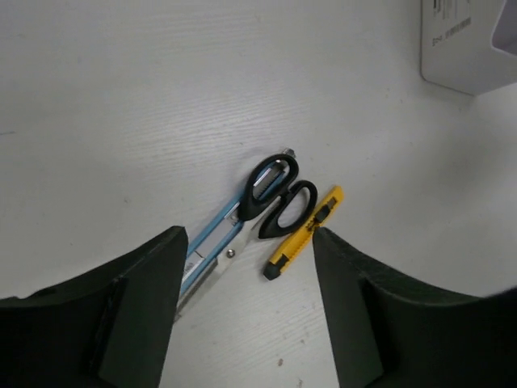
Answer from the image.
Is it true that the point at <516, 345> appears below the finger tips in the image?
Yes
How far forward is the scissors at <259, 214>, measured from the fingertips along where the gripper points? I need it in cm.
About 6.2 cm
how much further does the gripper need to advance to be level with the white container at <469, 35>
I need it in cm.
About 20.7 cm
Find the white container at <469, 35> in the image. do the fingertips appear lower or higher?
Lower
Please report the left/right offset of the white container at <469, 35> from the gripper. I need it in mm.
Right by 194 mm
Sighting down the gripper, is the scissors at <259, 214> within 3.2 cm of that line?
No
